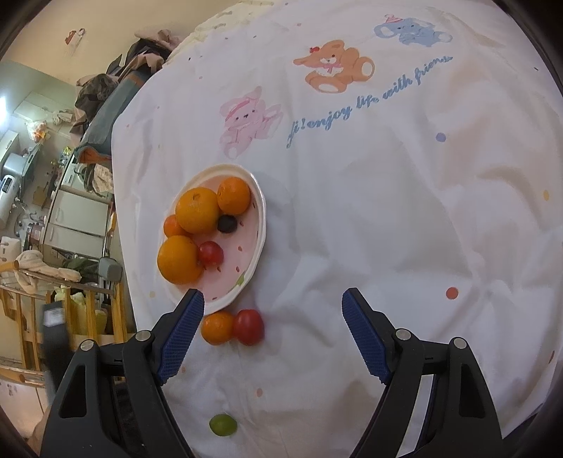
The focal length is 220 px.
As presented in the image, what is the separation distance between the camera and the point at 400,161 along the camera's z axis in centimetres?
16.4

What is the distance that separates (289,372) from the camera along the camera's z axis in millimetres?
175

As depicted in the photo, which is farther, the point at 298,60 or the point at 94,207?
the point at 94,207

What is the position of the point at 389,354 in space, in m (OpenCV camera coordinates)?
(0.043, 0.044, 0.062)

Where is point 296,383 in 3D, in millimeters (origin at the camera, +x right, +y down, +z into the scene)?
(22, 136, 164)

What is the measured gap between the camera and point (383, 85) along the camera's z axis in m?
0.188

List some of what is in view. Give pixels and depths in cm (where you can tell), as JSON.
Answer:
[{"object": "pink plate", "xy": [259, 211], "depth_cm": 22.9}, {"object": "red cherry tomato", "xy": [210, 253], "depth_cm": 25.0}, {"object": "green grape", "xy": [222, 425]}, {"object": "white cloth", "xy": [387, 211], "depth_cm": 16.5}]

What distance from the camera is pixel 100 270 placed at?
1.495 meters

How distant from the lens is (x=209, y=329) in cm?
20.7

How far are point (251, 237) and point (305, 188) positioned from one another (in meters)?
0.082

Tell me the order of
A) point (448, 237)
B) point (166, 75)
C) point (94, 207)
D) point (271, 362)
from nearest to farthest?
point (448, 237) < point (271, 362) < point (166, 75) < point (94, 207)

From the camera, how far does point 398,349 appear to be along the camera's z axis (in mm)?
64

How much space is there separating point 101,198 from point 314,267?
286.2cm

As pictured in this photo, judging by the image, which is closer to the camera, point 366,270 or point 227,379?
point 366,270

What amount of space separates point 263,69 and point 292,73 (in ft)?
0.274

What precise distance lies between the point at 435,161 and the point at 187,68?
0.676 metres

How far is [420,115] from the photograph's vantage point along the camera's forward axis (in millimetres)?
156

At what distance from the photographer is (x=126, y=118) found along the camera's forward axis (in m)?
0.432
